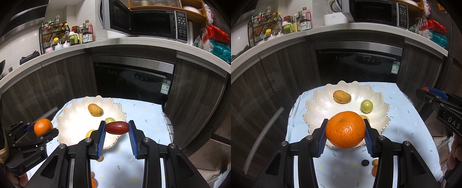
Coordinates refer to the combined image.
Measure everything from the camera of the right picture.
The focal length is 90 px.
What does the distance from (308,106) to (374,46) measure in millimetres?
456

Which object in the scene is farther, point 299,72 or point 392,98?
point 299,72

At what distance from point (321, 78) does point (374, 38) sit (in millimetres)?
511

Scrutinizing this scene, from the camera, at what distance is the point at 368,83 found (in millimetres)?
480

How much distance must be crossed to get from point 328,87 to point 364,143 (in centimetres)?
26.0

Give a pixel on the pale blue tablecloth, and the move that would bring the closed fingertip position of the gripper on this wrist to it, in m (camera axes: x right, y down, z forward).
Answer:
(404, 115), offset (0.245, 0.037, 0.174)

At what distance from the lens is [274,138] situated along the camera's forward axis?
14.86 inches

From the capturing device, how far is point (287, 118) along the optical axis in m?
0.496

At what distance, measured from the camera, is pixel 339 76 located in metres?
0.653

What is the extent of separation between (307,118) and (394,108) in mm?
343

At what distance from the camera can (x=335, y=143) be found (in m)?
0.080

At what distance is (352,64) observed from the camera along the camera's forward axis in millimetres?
555

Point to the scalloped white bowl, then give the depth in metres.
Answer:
(323, 101), 0.352 metres

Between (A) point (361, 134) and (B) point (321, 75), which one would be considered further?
(B) point (321, 75)

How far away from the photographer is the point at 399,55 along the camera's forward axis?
0.399 metres

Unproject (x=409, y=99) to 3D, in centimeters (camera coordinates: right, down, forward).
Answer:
(33.2, 0.5, 37.1)

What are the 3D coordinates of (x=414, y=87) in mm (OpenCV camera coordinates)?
(477, -76, 480)

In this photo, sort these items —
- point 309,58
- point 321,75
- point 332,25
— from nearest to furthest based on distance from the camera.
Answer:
point 332,25
point 309,58
point 321,75

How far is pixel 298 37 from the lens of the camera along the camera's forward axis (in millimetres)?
404
